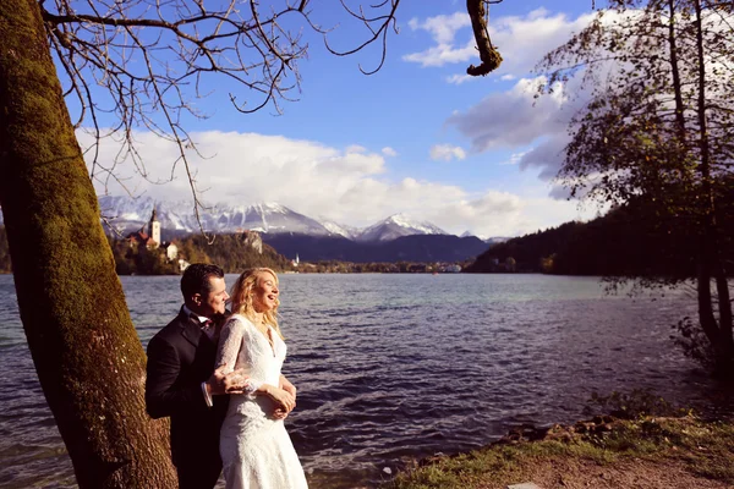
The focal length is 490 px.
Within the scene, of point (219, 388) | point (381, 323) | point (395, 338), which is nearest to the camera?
point (219, 388)

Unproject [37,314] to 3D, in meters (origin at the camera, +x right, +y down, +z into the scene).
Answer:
(-2.04, 0.43, 3.04)

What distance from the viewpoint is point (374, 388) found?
14453 mm

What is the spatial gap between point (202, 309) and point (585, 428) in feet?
24.9

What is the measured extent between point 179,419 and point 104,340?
27.8 inches

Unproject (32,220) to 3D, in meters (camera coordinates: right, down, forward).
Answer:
(-2.07, -0.15, 3.04)

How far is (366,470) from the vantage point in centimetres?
834

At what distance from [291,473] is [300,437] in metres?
7.54

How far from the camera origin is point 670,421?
832 cm

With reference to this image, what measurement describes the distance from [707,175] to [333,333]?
64.1 feet

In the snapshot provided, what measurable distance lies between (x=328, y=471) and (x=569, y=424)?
17.6ft

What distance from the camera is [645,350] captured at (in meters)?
20.8

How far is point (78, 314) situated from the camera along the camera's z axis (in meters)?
3.07

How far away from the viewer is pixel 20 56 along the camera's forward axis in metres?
3.14

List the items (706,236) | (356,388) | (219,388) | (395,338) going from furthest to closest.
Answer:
1. (395,338)
2. (356,388)
3. (706,236)
4. (219,388)

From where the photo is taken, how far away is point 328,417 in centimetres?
1159

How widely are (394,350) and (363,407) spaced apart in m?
9.24

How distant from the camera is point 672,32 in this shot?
11281mm

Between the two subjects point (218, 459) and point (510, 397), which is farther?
point (510, 397)

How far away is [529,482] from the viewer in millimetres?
5934

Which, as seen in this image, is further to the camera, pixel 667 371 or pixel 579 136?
pixel 667 371

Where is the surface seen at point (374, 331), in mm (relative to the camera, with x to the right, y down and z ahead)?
(451, 4965, 27875)

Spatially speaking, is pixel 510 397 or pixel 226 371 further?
pixel 510 397
